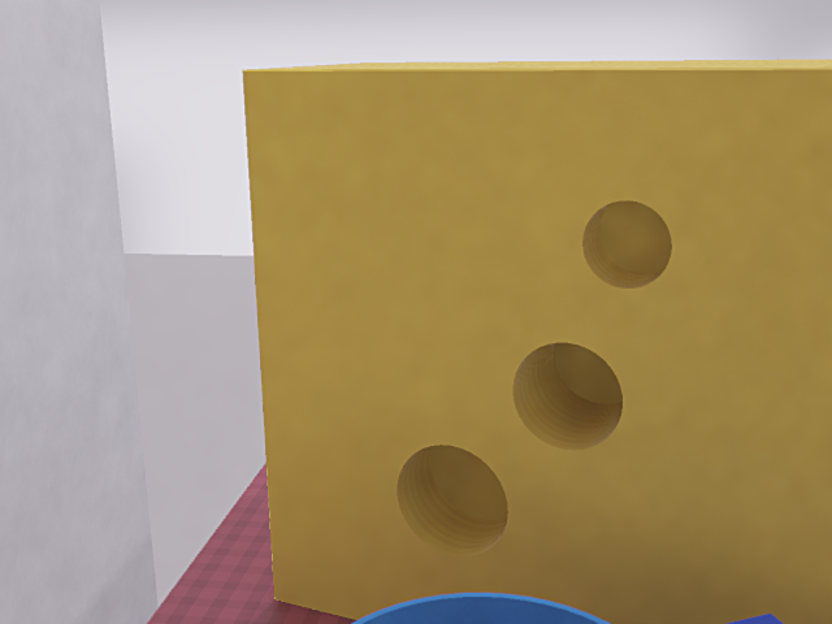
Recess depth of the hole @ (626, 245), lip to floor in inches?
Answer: 0.6
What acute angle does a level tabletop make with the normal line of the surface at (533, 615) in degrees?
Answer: 1
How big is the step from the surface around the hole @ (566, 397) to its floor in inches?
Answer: 1.5
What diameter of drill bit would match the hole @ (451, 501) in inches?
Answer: 1.3
